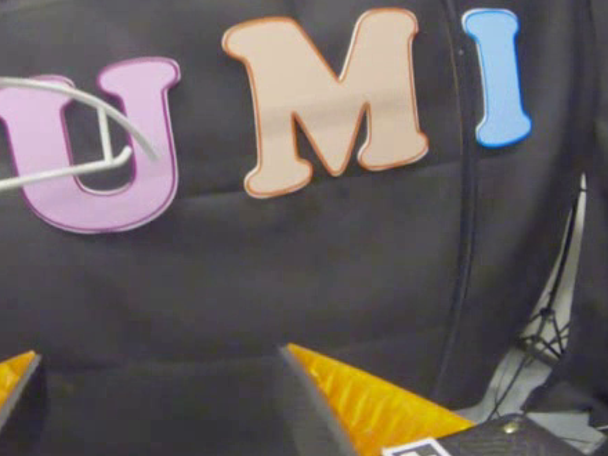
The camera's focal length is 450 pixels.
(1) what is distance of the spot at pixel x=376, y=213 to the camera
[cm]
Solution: ~78.5 cm
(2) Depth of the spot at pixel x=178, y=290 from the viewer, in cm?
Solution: ~71.5 cm
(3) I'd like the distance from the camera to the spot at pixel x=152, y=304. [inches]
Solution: ~27.9 in
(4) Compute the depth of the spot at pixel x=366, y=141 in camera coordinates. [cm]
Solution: ~73.0 cm
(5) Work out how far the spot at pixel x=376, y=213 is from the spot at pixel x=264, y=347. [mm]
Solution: ~334 mm
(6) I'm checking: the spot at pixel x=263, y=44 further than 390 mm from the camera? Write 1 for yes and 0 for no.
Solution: 1
